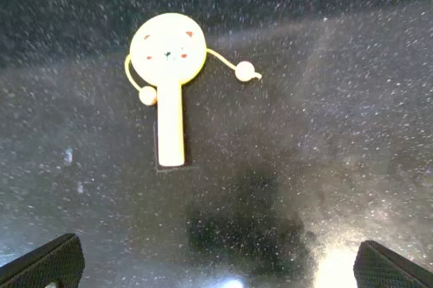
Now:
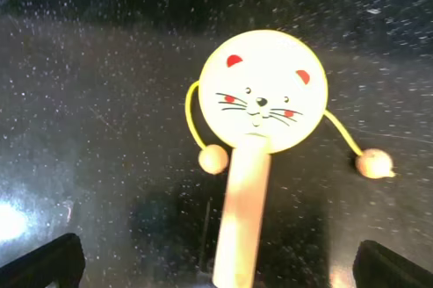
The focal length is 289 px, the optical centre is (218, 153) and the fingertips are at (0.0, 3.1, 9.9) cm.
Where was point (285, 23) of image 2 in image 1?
[177, 9]
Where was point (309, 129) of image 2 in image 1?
[201, 62]
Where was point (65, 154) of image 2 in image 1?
[62, 121]
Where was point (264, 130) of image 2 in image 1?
[172, 69]
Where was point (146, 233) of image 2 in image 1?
[119, 155]
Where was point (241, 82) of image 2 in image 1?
[154, 47]
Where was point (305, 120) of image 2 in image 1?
[195, 57]
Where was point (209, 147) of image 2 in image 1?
[143, 89]
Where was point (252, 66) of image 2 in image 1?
[158, 37]
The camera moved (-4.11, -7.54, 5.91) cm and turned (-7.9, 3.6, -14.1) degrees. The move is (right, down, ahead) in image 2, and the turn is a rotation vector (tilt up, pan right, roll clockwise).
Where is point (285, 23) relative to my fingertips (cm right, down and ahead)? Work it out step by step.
Same point in image 1: (177, 9)
Lens distortion: small
Corrected for the turn = (177, 9) rotated by (7.9, -3.6, 14.1) degrees = (199, -55)
Disparity in x = 199 - 285 = -86 px
Pixels from centre = 199 - 218 = -19 px
Depth = (focal length × move right - pixels from centre × move ahead) / disparity = (289 × (-4.11) - (-19) × 5.91) / (-86) = (-1187.79 - (-112.29)) / (-86) = -1075.5 / (-86) = 12.5 cm
Right of the camera = (x - centre x) × depth / focal length = (285 - 218) × 12.5 / 289 = 2.9 cm
Down from the camera = (y - centre y) × depth / focal length = (23 - 153) × 12.5 / 289 = -5.6 cm
From the fingertips = (right, down, depth) - fingertips = (2.9, -5.6, 12.5) - (0.0, 3.1, 9.9) = (2.9, -8.7, 2.6) cm
Between the fingers? no
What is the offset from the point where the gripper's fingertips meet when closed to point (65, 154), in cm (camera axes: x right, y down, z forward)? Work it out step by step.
Same point in image 1: (62, 121)
Lens distortion: small
Corrected for the turn = (62, 121) rotated by (7.9, -3.6, 14.1) degrees = (50, 36)
Disparity in y = 36 - 154 = -118 px
Pixels from centre = 36 - 153 = -117 px
Depth = (focal length × move down - pixels from centre × move ahead) / disparity = (289 × (-7.54) - (-117) × 5.91) / (-118) = (-2179.06 - (-691.47)) / (-118) = -1487.59 / (-118) = 12.6 cm
Right of the camera = (x - centre x) × depth / focal length = (65 - 218) × 12.6 / 289 = -6.7 cm
Down from the camera = (y - centre y) × depth / focal length = (154 - 153) × 12.6 / 289 = 0.0 cm
From the fingertips = (right, down, depth) - fingertips = (-6.7, 0.0, 12.6) - (0.0, 3.1, 9.9) = (-6.7, -3.1, 2.7) cm
Between the fingers? no
